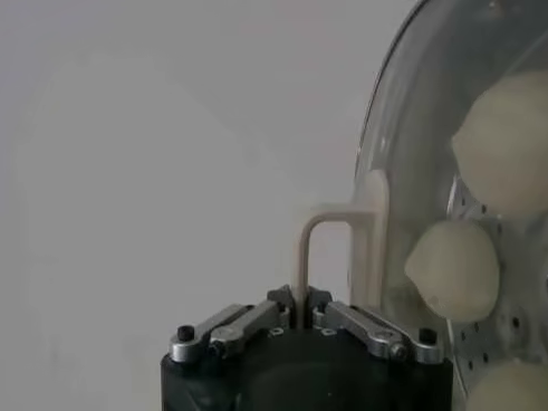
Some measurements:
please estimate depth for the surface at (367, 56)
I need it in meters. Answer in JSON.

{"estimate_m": 0.446}

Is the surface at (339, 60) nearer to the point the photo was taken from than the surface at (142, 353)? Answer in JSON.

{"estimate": true}

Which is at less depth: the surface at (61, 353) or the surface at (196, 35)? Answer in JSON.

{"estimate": "surface at (196, 35)"}

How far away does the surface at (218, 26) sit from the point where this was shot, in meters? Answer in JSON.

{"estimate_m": 0.435}

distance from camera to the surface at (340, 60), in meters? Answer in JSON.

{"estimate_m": 0.447}

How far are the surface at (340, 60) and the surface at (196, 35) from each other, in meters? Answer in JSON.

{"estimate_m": 0.176}

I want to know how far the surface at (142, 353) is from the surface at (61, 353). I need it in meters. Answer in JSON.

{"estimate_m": 0.122}

